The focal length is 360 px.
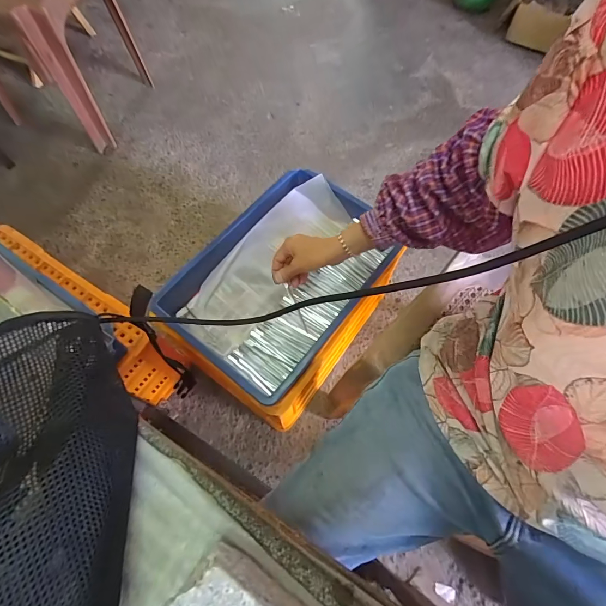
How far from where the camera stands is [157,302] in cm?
63.0

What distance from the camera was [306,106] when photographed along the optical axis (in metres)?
1.285

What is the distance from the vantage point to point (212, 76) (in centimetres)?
130.4

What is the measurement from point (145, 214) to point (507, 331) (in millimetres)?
1056

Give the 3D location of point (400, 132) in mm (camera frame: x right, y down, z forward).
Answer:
(337, -587, 1236)

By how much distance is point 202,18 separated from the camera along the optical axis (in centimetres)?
142.8

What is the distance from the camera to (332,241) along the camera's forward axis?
0.510 meters

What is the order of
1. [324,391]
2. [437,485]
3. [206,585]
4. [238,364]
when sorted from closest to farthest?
[206,585], [437,485], [238,364], [324,391]

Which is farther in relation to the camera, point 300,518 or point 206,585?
point 300,518

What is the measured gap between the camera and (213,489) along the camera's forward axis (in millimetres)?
316

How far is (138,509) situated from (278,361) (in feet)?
1.134

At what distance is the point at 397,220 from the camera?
0.455 meters

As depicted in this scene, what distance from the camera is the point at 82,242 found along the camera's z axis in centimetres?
104.1

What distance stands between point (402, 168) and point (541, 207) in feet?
3.296

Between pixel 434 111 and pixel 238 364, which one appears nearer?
pixel 238 364

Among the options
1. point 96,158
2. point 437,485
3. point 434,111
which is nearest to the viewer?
point 437,485

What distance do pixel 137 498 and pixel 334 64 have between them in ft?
4.999

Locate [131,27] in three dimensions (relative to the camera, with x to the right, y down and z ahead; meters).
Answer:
(-0.638, -1.022, 1.330)

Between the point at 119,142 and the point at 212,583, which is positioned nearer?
the point at 212,583

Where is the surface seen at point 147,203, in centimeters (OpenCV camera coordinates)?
(-47.8, -30.6, 110.4)

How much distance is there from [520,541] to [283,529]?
0.771ft

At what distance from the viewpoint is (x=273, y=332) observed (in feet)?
2.129

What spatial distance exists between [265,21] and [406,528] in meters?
1.738
